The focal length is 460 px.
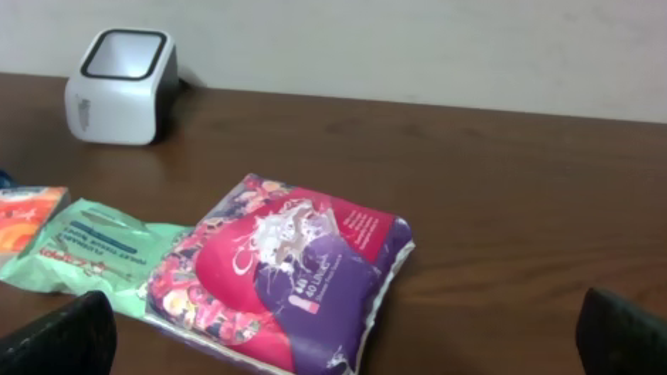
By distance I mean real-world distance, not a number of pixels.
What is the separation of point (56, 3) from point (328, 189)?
420mm

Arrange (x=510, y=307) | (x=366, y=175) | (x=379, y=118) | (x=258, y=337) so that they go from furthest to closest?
(x=379, y=118), (x=366, y=175), (x=510, y=307), (x=258, y=337)

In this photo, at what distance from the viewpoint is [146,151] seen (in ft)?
1.517

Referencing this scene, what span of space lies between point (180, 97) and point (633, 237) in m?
0.510

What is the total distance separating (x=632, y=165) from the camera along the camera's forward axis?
1.646 ft

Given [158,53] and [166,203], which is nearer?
[166,203]

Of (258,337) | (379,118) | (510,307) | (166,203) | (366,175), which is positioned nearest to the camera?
(258,337)

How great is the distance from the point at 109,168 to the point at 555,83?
53.7 cm

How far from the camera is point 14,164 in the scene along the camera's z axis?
17.01 inches

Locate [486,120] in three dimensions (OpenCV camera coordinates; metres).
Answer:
(0.192, -0.085, 0.573)

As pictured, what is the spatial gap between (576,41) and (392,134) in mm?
267

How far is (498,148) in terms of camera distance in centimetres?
51.3

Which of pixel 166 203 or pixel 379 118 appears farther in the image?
pixel 379 118

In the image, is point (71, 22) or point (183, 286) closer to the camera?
point (183, 286)

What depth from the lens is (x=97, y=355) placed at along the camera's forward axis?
0.087 metres

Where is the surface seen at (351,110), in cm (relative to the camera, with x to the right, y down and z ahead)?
(2.2, -9.7, 57.3)

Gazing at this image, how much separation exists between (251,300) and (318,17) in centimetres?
40.6

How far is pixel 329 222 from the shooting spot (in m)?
0.294

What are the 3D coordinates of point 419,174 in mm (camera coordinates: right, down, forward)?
(86, -14, 460)

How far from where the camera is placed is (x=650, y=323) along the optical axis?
0.250 feet

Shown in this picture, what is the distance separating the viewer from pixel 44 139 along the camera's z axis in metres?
0.469

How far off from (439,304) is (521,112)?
37.9 centimetres

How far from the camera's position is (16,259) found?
296 mm
